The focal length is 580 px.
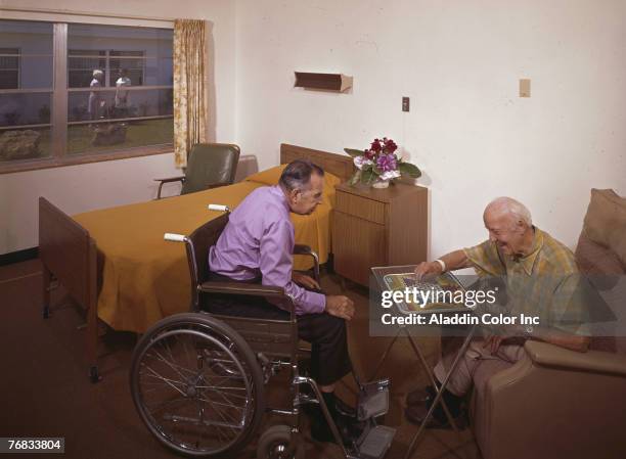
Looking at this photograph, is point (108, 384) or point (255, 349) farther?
point (108, 384)

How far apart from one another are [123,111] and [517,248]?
4310 millimetres

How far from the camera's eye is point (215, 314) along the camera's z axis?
2402 millimetres

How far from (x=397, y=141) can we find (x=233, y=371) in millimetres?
2357

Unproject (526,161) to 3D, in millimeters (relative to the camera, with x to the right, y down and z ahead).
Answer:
(1287, -414, 3484)

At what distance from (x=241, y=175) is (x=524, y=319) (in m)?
4.04

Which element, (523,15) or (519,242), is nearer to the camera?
(519,242)

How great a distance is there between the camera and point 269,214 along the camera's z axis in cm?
232

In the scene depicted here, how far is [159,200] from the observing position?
4438 millimetres

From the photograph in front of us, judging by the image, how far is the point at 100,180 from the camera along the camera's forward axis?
16.8 feet

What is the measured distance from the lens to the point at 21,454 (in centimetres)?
246

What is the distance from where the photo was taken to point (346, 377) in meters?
3.07

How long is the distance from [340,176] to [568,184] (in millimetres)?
1864

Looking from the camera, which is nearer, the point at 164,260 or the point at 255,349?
the point at 255,349

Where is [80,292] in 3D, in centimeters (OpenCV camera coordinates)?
(-123, 34, 305)

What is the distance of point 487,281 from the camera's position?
2572 mm

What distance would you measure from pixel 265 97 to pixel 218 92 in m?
0.57

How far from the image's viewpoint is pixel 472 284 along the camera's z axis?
2.55 metres

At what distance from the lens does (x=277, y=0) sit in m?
5.10

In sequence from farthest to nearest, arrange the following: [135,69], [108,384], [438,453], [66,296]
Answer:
[135,69] → [66,296] → [108,384] → [438,453]

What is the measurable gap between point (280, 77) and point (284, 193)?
307 cm

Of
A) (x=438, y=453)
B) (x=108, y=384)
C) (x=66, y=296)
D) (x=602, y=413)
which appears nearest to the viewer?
(x=602, y=413)

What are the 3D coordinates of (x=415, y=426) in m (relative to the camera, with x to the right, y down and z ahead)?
(0.47, 0.91, 2.65)
